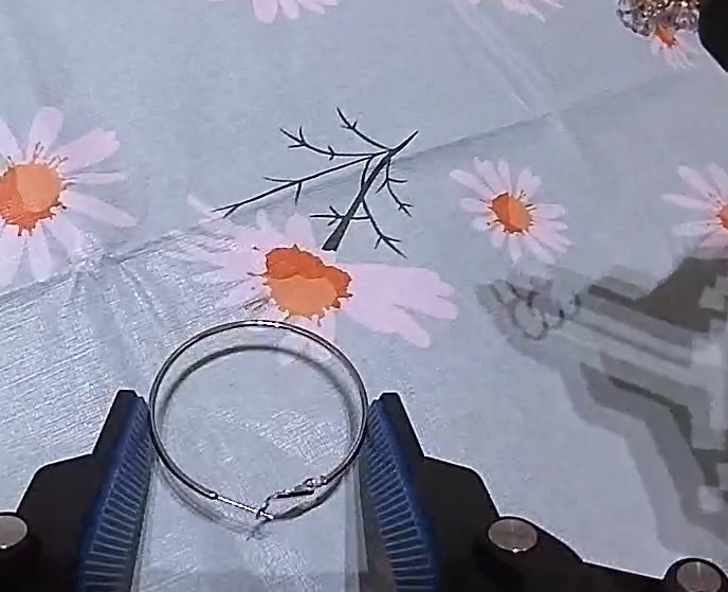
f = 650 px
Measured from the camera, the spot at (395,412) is 12.0 centimeters away.
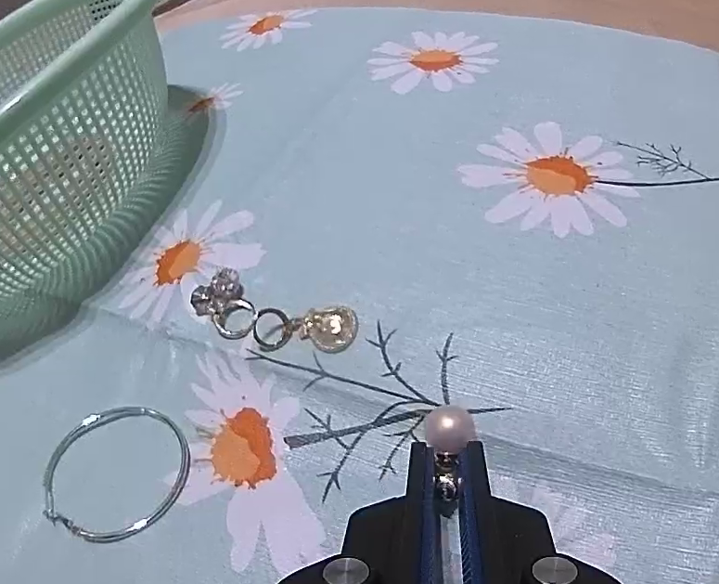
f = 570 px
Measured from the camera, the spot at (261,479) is 13.5 centimeters away.
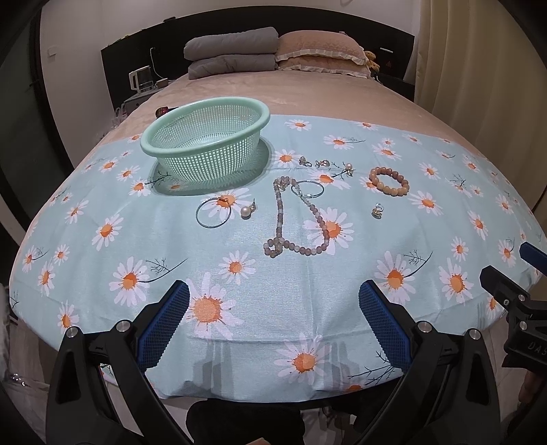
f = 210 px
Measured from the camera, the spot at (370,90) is 82.0 centimeters away.
